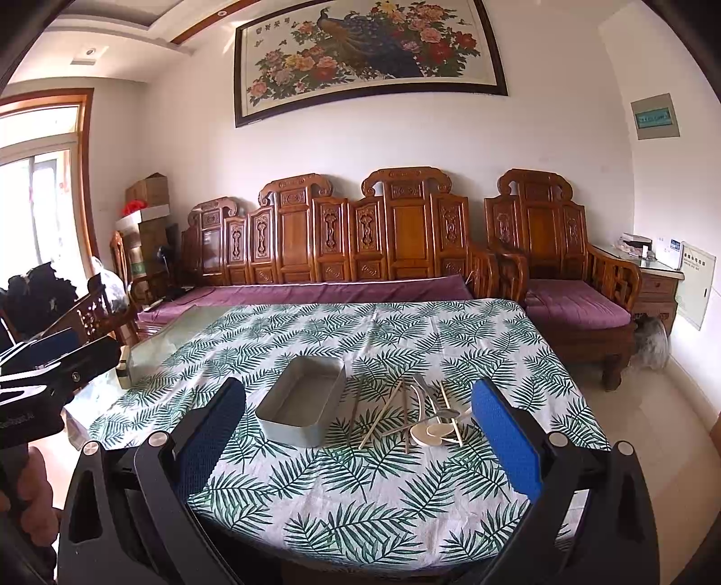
* **the point at x=479, y=444 camera range:** 38cm
* **nearest to cam (the grey metal tray at pixel x=289, y=430|the armchair at pixel x=563, y=261):** the grey metal tray
* **range to the white spoon at pixel x=433, y=433:** 39cm
* **3D distance between the white spoon at pixel x=433, y=433 and the point at x=331, y=98:** 179cm
